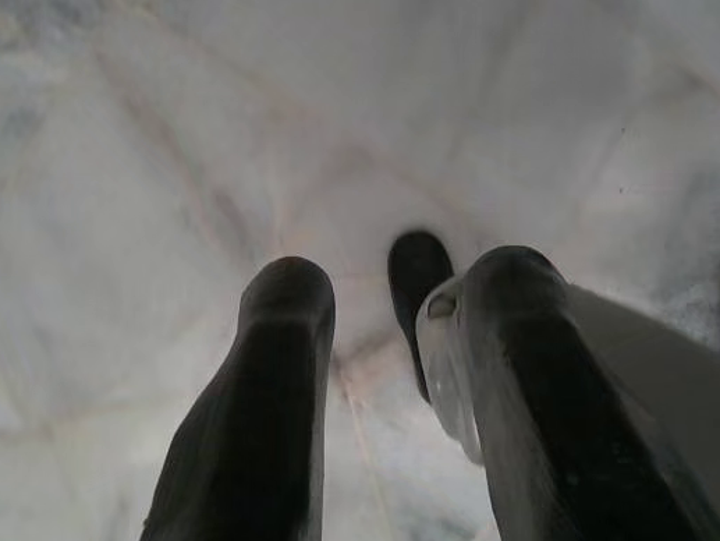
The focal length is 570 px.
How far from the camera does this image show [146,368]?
2.024 feet

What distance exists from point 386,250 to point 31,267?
390 millimetres

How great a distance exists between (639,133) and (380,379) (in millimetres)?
364

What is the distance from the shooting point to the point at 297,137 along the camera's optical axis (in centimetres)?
57.6

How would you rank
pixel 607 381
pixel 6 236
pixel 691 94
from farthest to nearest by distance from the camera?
pixel 6 236, pixel 691 94, pixel 607 381

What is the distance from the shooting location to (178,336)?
61.0 cm

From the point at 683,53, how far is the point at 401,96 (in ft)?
0.914

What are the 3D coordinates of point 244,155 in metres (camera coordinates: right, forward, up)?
(-0.120, 0.581, 0.120)

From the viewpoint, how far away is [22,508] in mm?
647

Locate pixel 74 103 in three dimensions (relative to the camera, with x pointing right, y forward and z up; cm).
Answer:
(-30.2, 58.6, 17.6)

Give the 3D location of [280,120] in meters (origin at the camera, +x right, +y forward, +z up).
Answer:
(-0.082, 0.574, 0.154)

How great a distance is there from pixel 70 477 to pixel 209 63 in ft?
1.596

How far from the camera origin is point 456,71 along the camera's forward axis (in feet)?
1.836

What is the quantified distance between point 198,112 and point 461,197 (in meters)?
0.286

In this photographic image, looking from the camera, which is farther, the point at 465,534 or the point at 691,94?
the point at 465,534

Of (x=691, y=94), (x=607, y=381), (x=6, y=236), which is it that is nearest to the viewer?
(x=607, y=381)

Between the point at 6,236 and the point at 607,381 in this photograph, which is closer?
the point at 607,381

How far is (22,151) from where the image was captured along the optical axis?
59.6cm

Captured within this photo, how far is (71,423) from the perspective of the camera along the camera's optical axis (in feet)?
2.068

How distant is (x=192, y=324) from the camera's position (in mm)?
608

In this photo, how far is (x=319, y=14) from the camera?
559 millimetres

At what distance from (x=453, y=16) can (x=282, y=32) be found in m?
0.173
